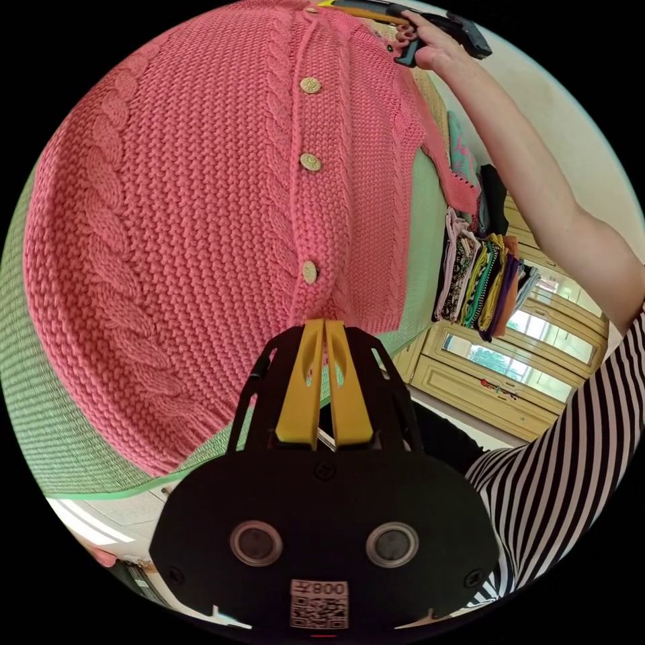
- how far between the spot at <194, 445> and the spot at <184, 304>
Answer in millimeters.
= 105
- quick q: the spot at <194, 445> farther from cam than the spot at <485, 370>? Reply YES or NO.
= NO
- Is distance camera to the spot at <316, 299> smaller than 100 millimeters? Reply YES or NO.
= NO
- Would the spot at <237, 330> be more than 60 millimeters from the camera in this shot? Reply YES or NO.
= YES
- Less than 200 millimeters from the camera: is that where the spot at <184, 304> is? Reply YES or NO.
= YES
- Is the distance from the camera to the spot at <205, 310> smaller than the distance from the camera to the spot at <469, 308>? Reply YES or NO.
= YES
